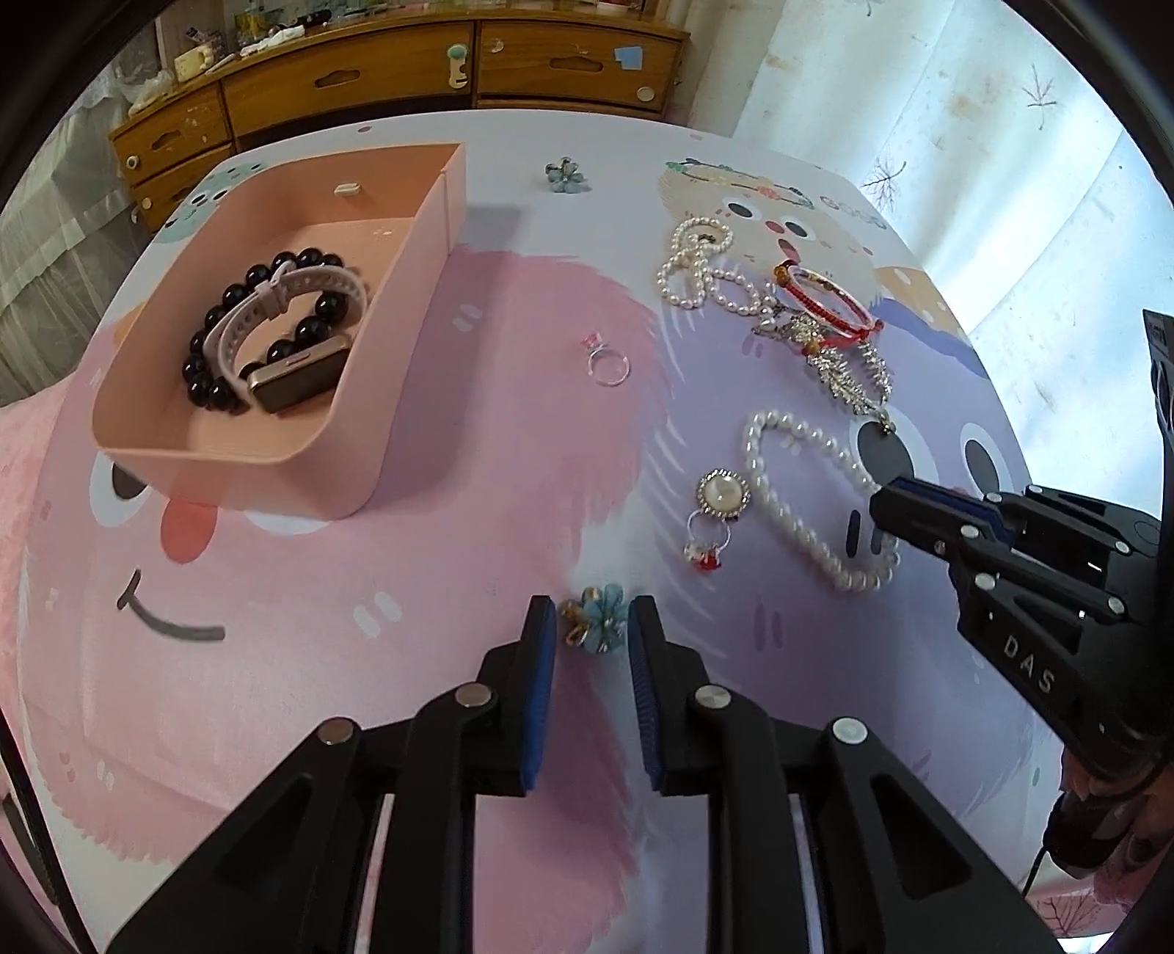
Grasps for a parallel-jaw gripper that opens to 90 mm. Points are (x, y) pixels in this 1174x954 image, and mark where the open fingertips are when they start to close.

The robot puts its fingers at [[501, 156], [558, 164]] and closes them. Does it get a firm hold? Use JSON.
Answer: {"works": false, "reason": "misses"}

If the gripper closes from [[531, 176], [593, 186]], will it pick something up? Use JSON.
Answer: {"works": true}

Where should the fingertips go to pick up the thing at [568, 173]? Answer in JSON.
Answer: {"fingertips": [[536, 187], [588, 173]]}

